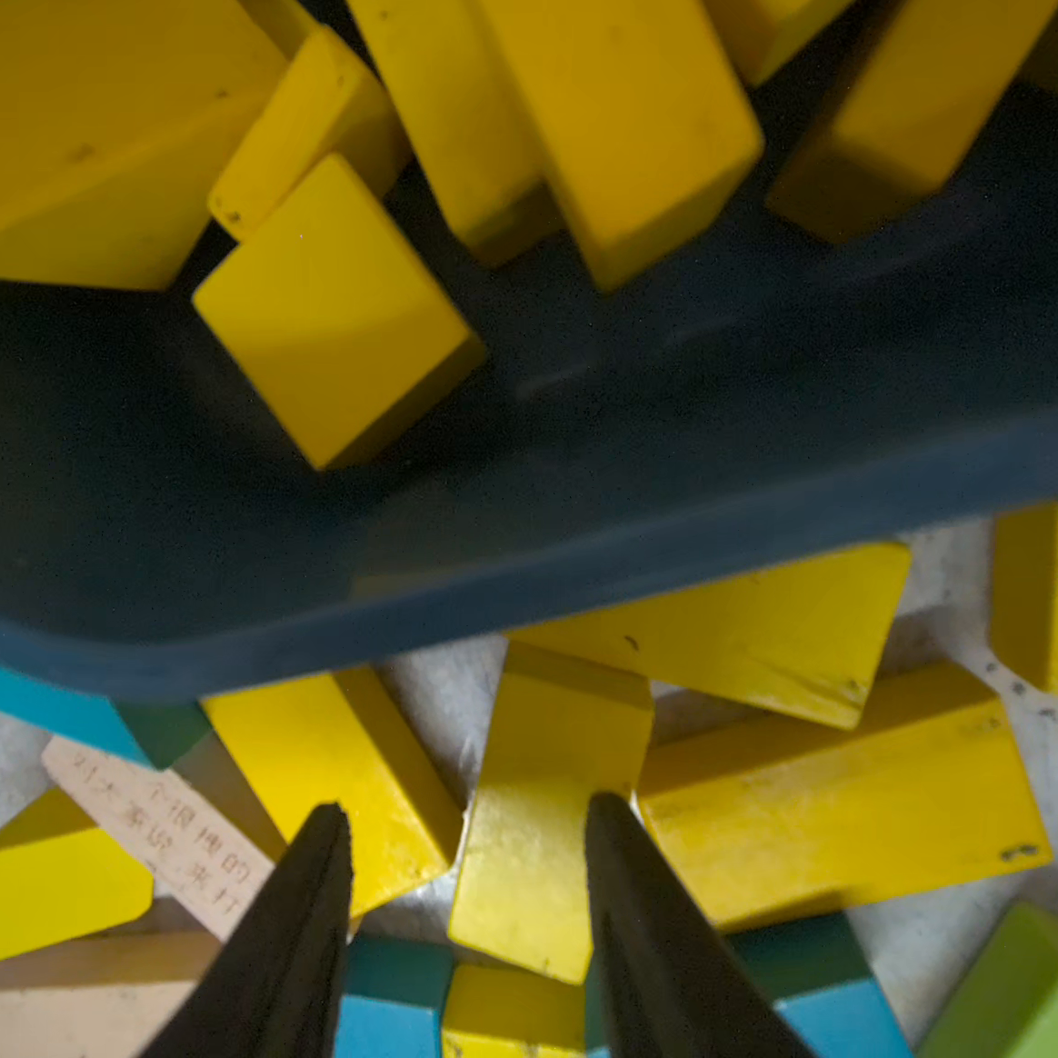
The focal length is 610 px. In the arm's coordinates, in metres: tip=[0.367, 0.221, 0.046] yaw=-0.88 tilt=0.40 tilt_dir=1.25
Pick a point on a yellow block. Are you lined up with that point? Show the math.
Yellow block: pixel (548, 751)
Spot straight below the gripper: (476, 814)
Offset right in the image: about 0.012 m
Offset up in the image: about 0.012 m
Image right, in the arm's axes = (cos(yaw), sin(yaw)) = (cos(-0.88), sin(-0.88)) = (0.637, -0.771)
Image up, in the arm's axes = (-sin(yaw), cos(yaw)) = (0.771, 0.637)
Move = offset right * image right + offset up * image up = 0.012 * (0.637, -0.771) + 0.012 * (0.771, 0.637) = (0.017, -0.002) m
Goal = tip + move = (0.367, 0.221) + (0.017, -0.002) = (0.384, 0.219) m
Distance to move = sqrt(0.017^2 + (-0.002)^2) = 0.017 m
Lined up (within 0.02 m)? 0.017 < 0.02, so yes
